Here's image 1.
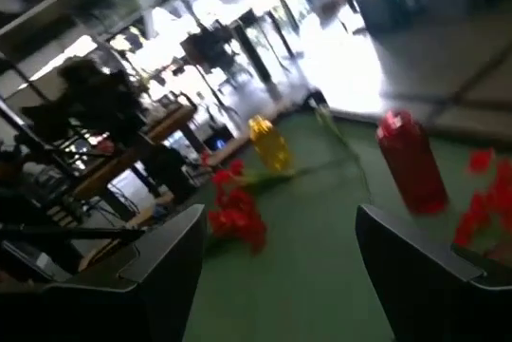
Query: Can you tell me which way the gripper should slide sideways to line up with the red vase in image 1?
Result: right
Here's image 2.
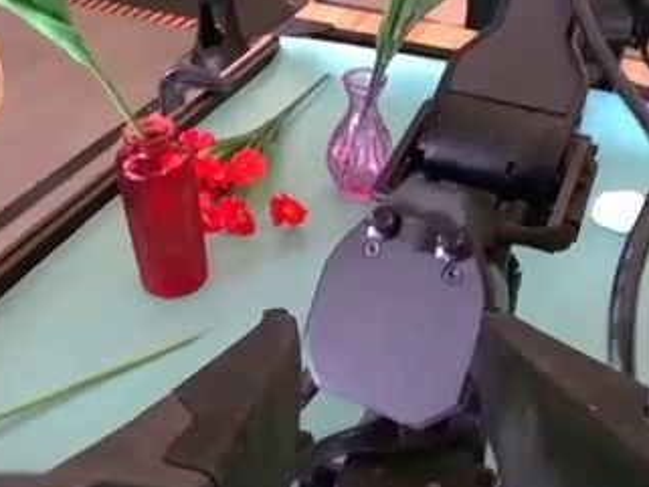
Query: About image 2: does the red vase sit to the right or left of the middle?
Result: left
